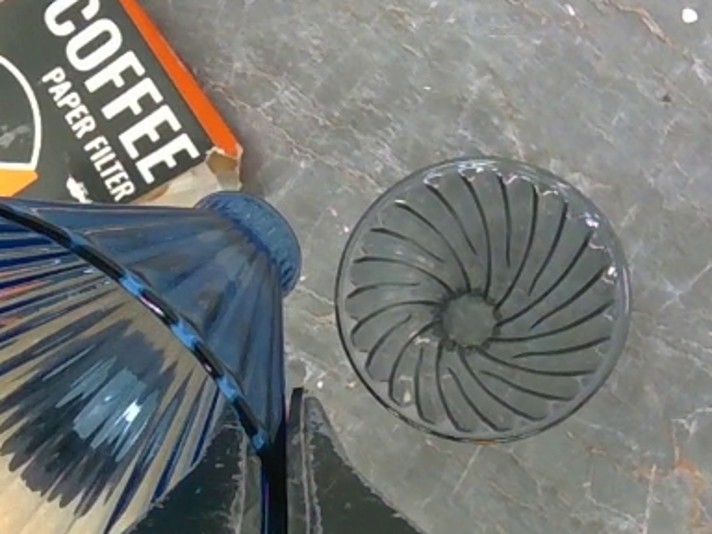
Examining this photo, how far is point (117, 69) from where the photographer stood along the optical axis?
37.4 cm

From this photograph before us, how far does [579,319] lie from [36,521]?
225 mm

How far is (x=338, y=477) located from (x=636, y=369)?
0.310 meters

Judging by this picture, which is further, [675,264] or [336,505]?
[675,264]

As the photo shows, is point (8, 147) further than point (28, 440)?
Yes

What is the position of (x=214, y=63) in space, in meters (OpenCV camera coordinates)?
(-0.076, -0.107, 0.428)

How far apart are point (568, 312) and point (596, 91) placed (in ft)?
0.435

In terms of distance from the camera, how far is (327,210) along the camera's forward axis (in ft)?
1.337

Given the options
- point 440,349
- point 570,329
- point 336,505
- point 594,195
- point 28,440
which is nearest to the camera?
point 336,505

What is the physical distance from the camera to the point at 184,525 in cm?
8.3

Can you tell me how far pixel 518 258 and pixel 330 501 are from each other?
26.6cm

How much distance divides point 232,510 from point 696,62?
381 mm

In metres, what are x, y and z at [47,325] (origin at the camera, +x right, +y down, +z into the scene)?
(-0.065, 0.012, 0.164)

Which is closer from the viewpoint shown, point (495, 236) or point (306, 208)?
point (495, 236)

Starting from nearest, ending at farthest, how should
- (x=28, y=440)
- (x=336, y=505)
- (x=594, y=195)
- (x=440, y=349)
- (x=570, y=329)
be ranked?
(x=336, y=505), (x=28, y=440), (x=570, y=329), (x=440, y=349), (x=594, y=195)

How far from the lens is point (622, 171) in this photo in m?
0.397

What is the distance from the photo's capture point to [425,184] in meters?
0.322

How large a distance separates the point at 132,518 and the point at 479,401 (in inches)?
7.49

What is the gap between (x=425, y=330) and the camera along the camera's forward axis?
37.6cm

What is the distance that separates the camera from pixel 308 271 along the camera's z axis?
0.403m

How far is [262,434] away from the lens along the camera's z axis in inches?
4.58

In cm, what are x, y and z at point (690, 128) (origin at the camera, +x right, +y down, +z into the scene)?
(15.7, -6.4, 39.8)

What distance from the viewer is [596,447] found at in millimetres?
375
